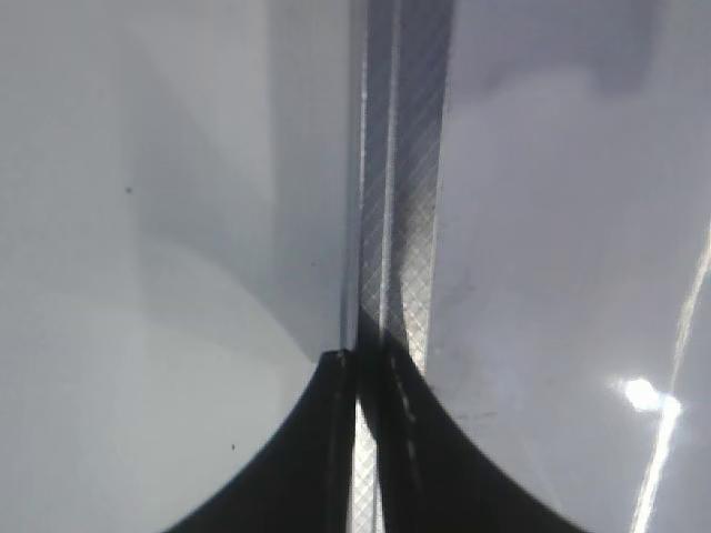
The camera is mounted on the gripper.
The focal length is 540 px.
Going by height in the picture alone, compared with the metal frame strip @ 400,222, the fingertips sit lower.
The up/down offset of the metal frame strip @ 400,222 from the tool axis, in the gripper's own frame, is 0.034 m up.
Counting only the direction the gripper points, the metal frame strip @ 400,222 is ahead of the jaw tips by 0.015 m.
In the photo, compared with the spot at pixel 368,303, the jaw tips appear lower.
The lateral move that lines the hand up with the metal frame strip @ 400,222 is 0.008 m to the right.
